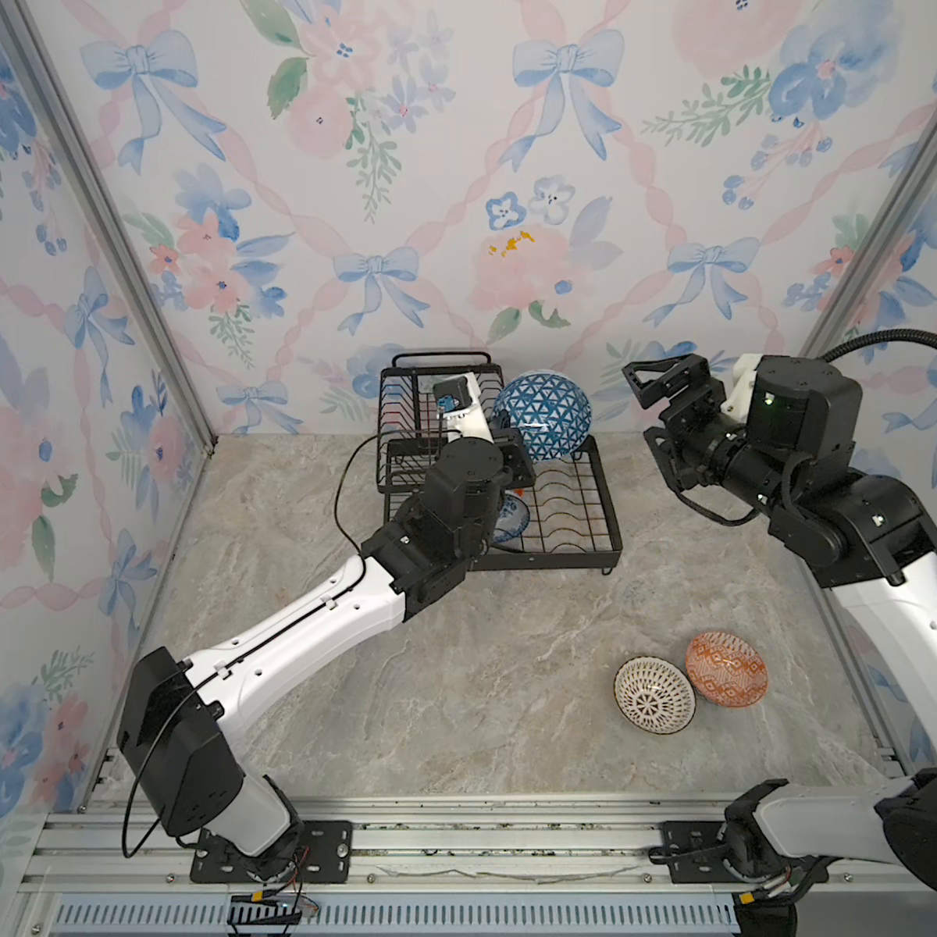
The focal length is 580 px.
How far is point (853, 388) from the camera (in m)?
0.415
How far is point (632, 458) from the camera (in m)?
1.195
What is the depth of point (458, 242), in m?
0.940
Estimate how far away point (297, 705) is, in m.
0.881
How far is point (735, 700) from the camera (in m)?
0.861
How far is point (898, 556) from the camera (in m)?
0.406
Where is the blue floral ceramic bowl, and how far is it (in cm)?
(512, 518), 105.2 cm
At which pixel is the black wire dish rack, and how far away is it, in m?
(572, 522), 1.086 m
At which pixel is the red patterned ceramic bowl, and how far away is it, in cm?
(728, 670), 90.0 cm
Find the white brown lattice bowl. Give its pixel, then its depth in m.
(651, 693), 0.875 m
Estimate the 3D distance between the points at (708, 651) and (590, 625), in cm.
18.1
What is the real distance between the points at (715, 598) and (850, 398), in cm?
64.8
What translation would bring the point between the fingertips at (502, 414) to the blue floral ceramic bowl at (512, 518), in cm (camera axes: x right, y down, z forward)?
4.8, 13.8, 34.2
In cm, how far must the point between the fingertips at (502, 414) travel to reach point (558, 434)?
7.4
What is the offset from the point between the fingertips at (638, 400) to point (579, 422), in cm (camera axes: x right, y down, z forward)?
-5.0, 1.7, 6.0
